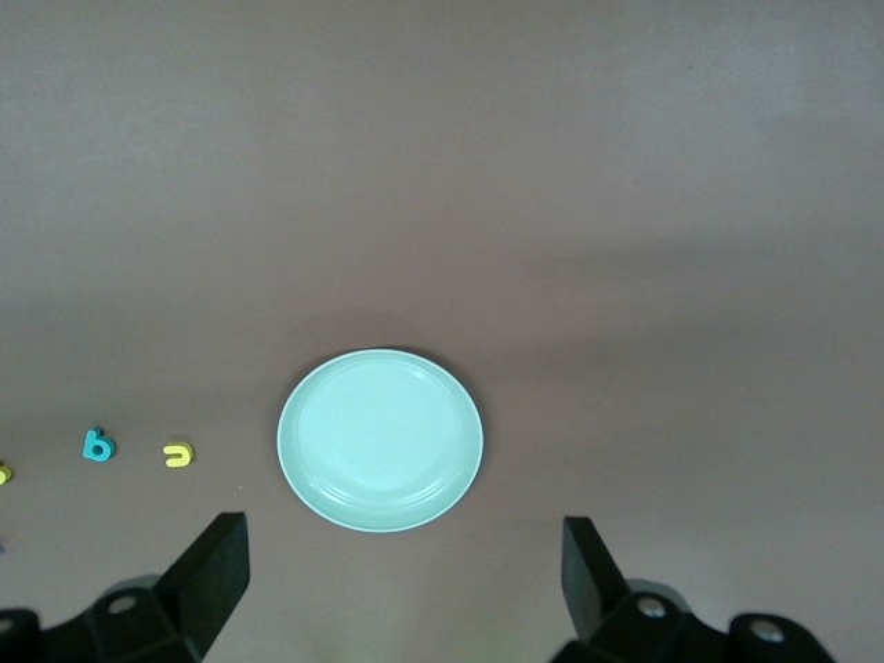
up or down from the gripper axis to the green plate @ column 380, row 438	down
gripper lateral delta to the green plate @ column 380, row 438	2.0 inches left
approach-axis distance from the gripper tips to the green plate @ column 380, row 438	14.4 inches
